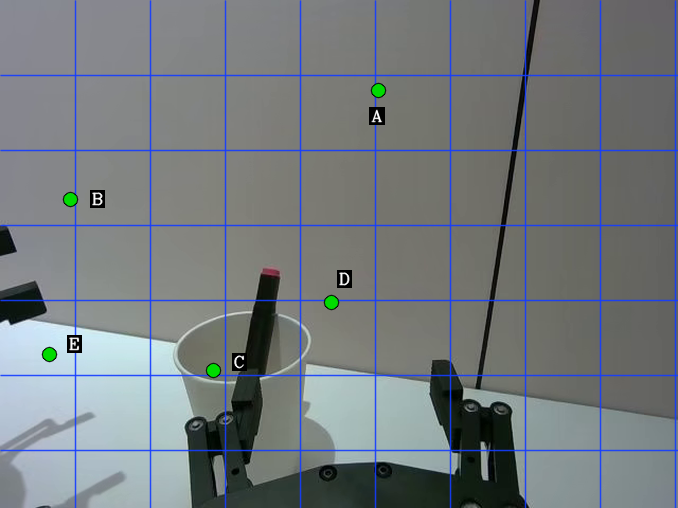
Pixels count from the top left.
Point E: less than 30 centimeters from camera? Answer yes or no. No
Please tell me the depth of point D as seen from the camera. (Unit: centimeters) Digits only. 42.8
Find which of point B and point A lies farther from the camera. point B
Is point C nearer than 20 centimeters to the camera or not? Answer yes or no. No
